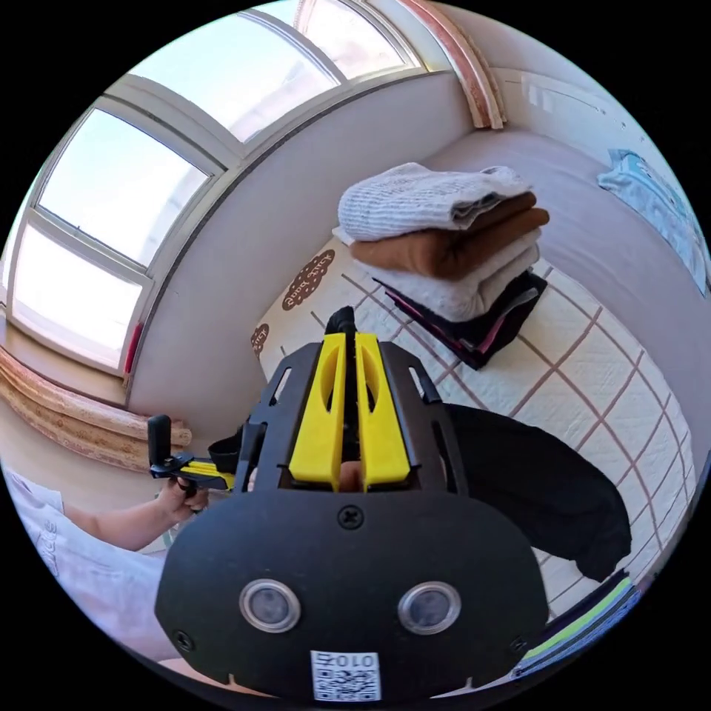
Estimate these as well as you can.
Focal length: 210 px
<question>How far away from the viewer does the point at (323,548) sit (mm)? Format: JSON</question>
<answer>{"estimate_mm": 39}</answer>
